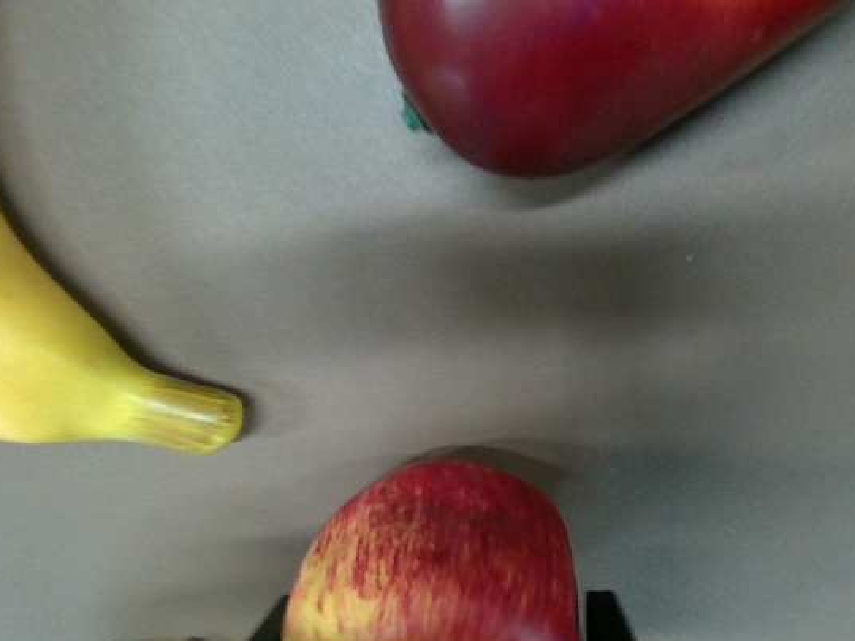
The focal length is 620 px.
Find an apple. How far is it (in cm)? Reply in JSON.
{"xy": [431, 637], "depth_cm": 10.9}
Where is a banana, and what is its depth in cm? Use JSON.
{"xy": [56, 380], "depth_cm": 13.6}
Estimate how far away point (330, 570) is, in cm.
11.9
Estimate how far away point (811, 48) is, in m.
0.123
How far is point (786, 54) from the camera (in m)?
0.123
